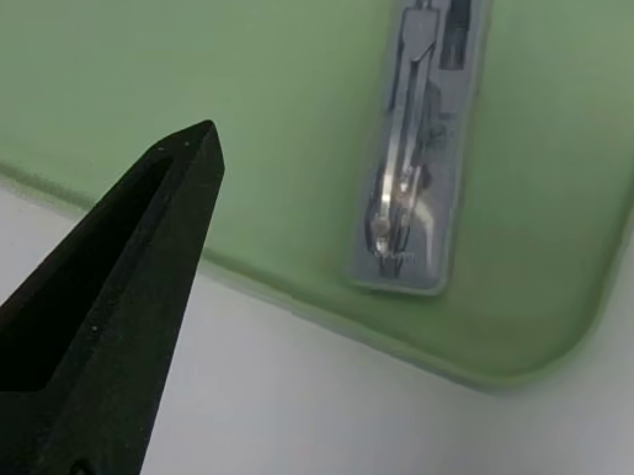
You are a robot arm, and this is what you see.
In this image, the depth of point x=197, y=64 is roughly 33cm.
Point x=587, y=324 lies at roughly 26cm from the camera.
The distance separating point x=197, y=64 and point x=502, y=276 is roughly 15cm.
